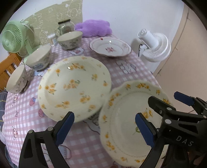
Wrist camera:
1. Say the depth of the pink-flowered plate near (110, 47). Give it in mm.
316 mm
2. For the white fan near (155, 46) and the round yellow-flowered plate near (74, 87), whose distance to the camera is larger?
the white fan
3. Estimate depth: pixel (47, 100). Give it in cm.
15.6 cm
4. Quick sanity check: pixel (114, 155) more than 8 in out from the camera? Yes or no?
no
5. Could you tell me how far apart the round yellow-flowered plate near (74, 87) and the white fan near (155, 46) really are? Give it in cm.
60.1 cm
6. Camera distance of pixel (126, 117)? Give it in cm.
16.9 cm
